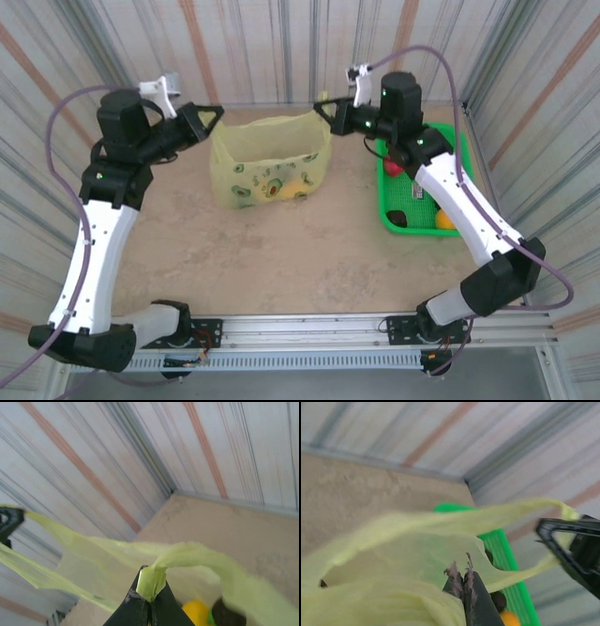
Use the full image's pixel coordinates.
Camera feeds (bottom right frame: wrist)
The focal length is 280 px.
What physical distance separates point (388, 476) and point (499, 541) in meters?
0.36

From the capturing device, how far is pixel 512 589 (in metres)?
0.76

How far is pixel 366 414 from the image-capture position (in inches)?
24.20

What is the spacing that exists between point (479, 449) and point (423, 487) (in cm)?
23.2

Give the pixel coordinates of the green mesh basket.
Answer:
[511,554]

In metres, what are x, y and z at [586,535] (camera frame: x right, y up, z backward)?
(0.135, -0.022, -0.280)

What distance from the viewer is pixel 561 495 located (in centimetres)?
84.3

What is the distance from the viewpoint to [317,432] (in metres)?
0.61

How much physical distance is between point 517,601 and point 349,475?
52.2 cm

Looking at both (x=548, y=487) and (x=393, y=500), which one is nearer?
(x=393, y=500)

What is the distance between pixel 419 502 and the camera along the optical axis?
2.558ft

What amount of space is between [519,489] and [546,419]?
24.0cm

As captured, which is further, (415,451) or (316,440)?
(415,451)

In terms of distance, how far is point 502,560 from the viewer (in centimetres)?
79.2

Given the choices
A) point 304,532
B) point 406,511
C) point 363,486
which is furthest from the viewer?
point 406,511

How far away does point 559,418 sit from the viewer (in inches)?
32.89

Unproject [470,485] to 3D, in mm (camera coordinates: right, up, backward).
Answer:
(75, 106, -1038)

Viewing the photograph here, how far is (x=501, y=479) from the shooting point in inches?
38.63
